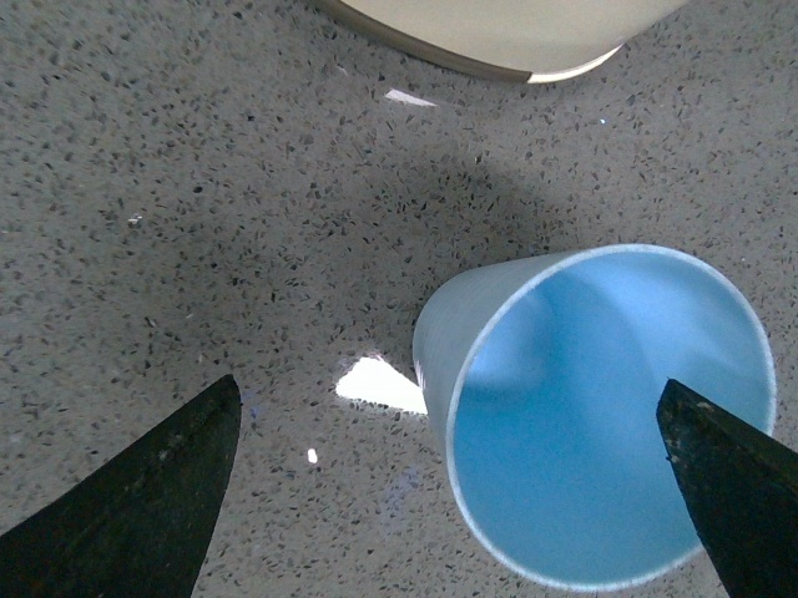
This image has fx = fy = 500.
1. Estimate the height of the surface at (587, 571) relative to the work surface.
approximately 8.1 cm
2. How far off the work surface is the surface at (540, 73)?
approximately 2.1 cm
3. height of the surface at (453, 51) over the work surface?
approximately 2.4 cm
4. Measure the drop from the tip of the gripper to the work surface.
approximately 7.7 cm
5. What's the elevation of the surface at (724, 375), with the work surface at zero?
approximately 7.5 cm
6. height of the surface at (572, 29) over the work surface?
approximately 4.8 cm
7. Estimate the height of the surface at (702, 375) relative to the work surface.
approximately 7.0 cm
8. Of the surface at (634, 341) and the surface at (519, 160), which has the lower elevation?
the surface at (519, 160)
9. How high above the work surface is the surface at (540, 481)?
approximately 5.3 cm
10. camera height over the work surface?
approximately 17.2 cm
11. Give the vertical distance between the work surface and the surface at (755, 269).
approximately 0.0 cm
